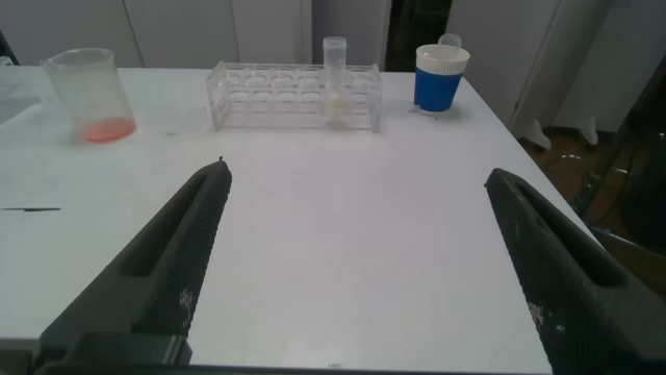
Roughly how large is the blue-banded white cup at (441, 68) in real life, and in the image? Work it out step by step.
Actual span ≈ 9.6 cm
Endpoints: (440, 111), (443, 44)
Span in pixels = √((443 − 440)² + (111 − 44)²) = 67 px
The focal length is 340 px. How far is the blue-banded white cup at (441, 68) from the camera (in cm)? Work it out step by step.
Depth = focal length × actual span / span in pixels = 340 × 9.6 / 67 = 48.7 cm
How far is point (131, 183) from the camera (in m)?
0.39
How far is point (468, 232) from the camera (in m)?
0.34
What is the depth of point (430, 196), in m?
0.38
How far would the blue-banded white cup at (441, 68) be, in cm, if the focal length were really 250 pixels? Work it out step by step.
Depth = focal length × actual span / span in pixels = 250 × 9.6 / 67 = 35.8 cm
